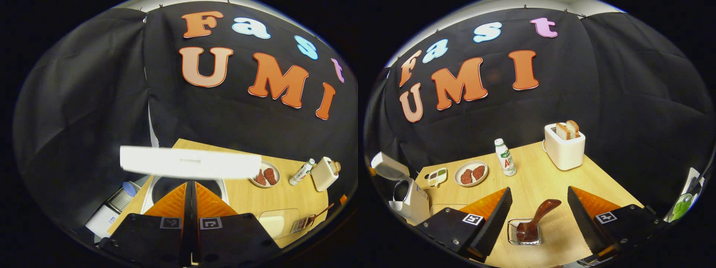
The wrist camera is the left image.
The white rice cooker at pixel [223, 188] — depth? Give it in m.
0.305
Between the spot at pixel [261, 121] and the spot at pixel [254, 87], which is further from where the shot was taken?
spot at pixel [261, 121]
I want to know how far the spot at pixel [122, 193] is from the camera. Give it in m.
0.958
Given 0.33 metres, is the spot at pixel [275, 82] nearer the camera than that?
No.
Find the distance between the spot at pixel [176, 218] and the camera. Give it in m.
0.064
